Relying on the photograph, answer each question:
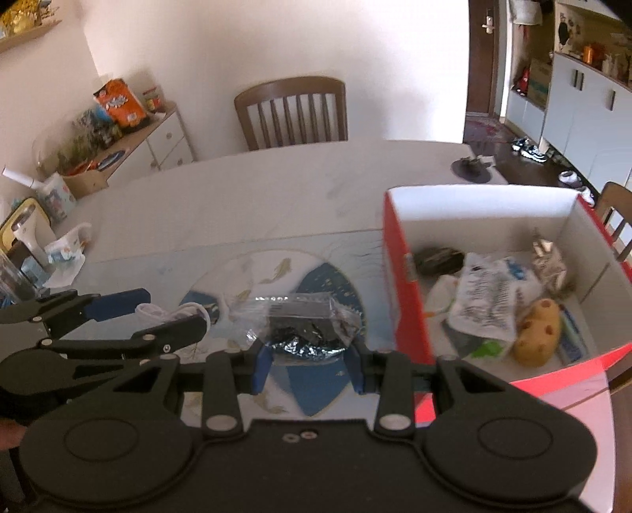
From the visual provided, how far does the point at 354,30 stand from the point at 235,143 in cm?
73.2

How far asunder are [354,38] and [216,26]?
0.546 meters

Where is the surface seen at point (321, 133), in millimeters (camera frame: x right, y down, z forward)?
(54, -586, 1171)

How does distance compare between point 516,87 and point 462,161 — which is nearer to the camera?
point 462,161

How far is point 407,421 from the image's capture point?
0.185 feet

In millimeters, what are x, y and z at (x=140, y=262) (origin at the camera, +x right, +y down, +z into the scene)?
(-288, -12, 445)

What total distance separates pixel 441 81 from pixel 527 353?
1.209m

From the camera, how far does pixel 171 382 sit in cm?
7.2

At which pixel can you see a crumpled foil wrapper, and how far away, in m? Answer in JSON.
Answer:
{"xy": [549, 257], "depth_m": 0.269}

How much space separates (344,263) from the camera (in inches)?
14.88

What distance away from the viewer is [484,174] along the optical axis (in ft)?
1.541

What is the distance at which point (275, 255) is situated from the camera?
1.332ft

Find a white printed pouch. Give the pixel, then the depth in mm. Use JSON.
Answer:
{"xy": [486, 300], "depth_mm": 236}

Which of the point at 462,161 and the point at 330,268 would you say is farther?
the point at 462,161

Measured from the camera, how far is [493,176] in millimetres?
463

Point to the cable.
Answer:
(173, 312)

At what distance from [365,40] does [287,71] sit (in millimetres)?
343

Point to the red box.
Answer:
[407,300]

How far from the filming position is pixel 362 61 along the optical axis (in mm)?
951

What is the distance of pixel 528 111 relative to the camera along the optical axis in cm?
180.6
